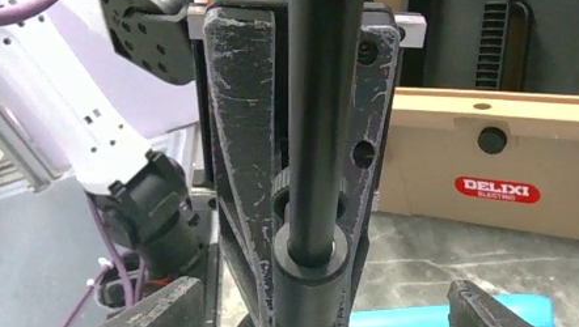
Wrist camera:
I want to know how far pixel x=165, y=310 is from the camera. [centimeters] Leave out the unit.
11.8
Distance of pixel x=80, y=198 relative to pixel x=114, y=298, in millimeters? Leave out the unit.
245
